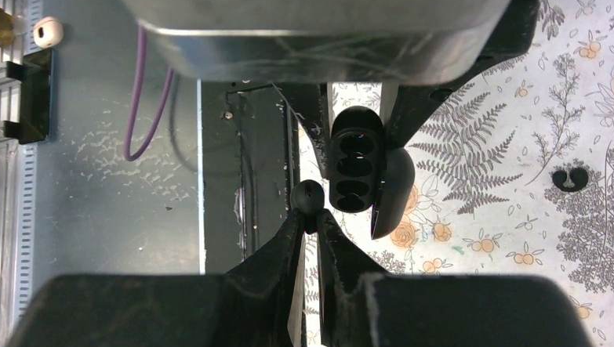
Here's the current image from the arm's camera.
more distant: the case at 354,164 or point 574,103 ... Point 574,103
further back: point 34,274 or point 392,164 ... Point 34,274
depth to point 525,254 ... 32 centimetres
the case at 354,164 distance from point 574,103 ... 28 centimetres
